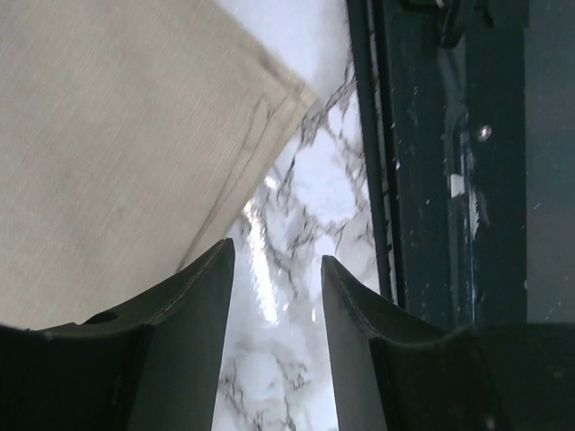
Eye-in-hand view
Behind the spot at (142, 204), at a greater camera distance, sits the spot at (402, 92), by five centimetres.
The camera is separated from the spot at (54, 158) by sixteen centimetres.
The direct distance between the spot at (54, 158) and the spot at (396, 58) works out to twenty centimetres.
Measured from the camera, the farther of the spot at (301, 39) and the spot at (357, 218) is the spot at (357, 218).
The image puts the spot at (313, 327) at a depth of twenty-three centimetres.
The spot at (301, 39) lies at a distance from the spot at (313, 327) of about seventeen centimetres.
Measured point to point, the spot at (142, 204) and the spot at (357, 218) are thirteen centimetres apart.
The z-distance from the camera to the spot at (396, 58) is twenty-two centimetres.
